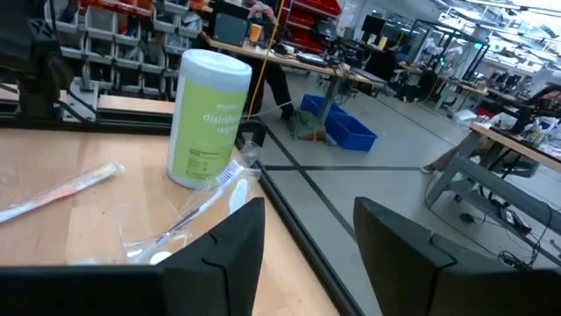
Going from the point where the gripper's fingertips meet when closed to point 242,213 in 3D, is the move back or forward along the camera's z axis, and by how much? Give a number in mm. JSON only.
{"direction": "back", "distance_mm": 21}

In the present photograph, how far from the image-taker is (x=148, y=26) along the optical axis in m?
1.898

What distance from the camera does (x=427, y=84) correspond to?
5.629 m

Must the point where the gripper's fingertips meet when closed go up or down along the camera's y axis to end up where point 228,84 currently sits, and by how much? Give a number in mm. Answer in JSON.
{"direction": "up", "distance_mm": 126}

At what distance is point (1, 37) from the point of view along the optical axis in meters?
0.401

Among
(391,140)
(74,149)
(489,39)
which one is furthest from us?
(489,39)

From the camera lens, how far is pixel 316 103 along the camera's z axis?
3360 millimetres

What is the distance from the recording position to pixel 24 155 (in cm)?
43.6

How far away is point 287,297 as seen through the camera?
0.369 metres

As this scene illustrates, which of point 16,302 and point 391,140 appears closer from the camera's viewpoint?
point 16,302

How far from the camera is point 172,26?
74.30 inches

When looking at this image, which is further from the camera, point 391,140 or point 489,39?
point 489,39

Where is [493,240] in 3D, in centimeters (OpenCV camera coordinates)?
(178.4, 67.7, 236.9)

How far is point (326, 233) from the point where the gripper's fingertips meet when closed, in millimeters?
1779

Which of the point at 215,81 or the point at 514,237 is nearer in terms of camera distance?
the point at 215,81

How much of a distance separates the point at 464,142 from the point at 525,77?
3.830 metres

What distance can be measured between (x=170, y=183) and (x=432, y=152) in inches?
162.26

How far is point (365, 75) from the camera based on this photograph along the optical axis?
2921 millimetres

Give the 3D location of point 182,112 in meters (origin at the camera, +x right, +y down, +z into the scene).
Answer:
(-0.150, -0.071, 0.428)

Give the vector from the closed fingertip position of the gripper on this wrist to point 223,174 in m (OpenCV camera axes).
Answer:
(-0.072, -0.003, 0.191)

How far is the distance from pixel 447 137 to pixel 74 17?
5.138 meters

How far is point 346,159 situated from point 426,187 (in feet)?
2.859

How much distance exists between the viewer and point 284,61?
2261mm

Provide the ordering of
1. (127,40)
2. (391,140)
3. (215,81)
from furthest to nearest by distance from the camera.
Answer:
(391,140), (127,40), (215,81)

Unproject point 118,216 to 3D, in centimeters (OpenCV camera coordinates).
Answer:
(-22.8, 7.9, 39.4)

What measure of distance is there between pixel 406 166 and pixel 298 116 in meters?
1.348

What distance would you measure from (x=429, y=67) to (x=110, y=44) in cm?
549.1
